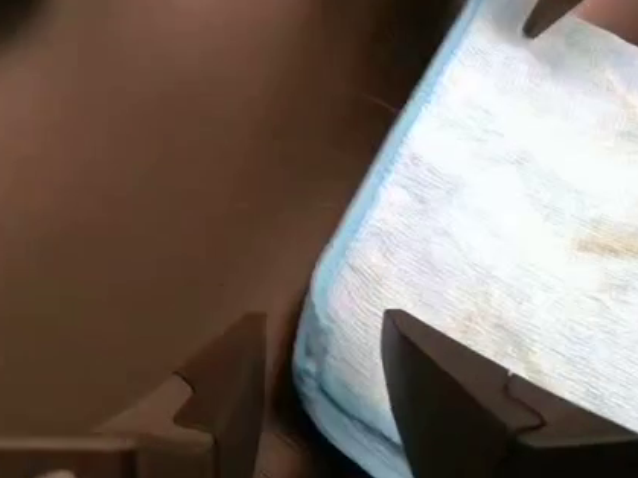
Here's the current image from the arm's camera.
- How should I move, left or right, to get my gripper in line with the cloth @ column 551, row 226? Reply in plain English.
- Right, that's it.
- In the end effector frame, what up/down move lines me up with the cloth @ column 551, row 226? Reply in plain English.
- Nudge it 8 millimetres up.
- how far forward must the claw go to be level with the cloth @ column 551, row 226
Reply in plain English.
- Approx. 50 millimetres.
